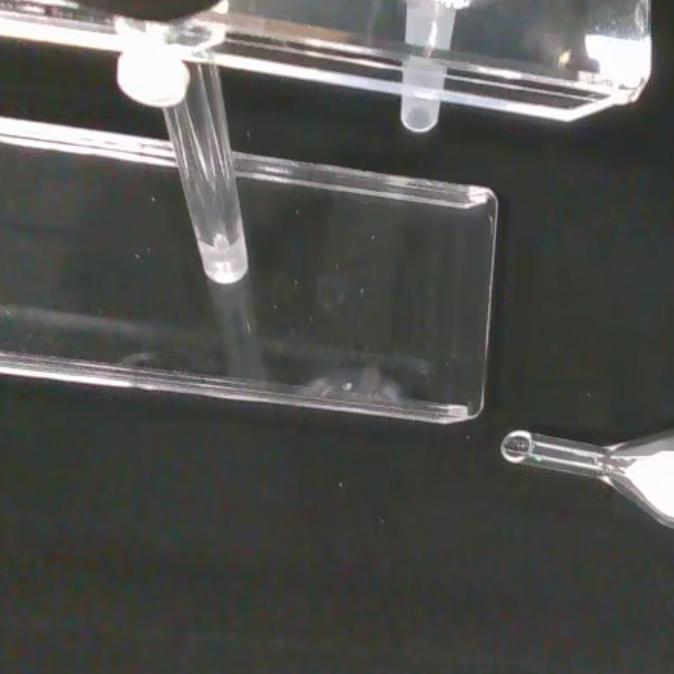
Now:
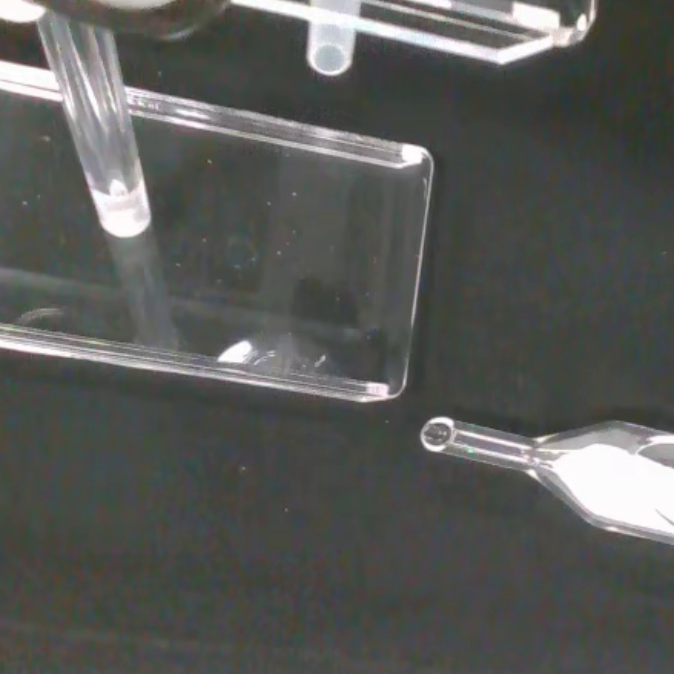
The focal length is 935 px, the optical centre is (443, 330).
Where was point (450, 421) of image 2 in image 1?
[528, 434]
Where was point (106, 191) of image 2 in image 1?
[211, 243]
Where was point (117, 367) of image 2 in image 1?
[221, 399]
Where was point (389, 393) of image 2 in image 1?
[468, 414]
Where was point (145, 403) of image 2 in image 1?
[251, 429]
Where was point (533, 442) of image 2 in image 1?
[606, 451]
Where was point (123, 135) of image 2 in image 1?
[229, 193]
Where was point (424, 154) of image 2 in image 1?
[489, 194]
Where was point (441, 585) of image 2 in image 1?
[526, 586]
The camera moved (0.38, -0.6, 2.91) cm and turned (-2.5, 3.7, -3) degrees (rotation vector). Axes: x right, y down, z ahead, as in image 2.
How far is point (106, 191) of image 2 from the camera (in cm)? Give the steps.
Match in image 1: (211, 243)
Lens distortion: small
Corrected for the turn = (211, 243) rotated by (2.5, -3.7, 3) degrees = (150, 186)
Parallax in x = 150 - 106 = 44 px
Pixels from centre = 150 - 443 = -293 px
Depth = (focal length * move right - pixels from centre * move ahead) / parallax = (935 * 0.38 - (-293) * 2.91) / 44 = (355.3 - (-852.63)) / 44 = 1207.93 / 44 = 27.5 cm
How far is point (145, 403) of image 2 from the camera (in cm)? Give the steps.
Match in image 1: (251, 429)
Lens distortion: small
Corrected for the turn = (251, 429) rotated by (2.5, -3.7, 3) degrees = (184, 377)
Parallax in x = 184 - 145 = 39 px
Pixels from centre = 184 - 443 = -259 px
Depth = (focal length * move right - pixels from centre * move ahead) / parallax = (935 * 0.38 - (-259) * 2.91) / 39 = (355.3 - (-753.69)) / 39 = 1108.99 / 39 = 28.4 cm
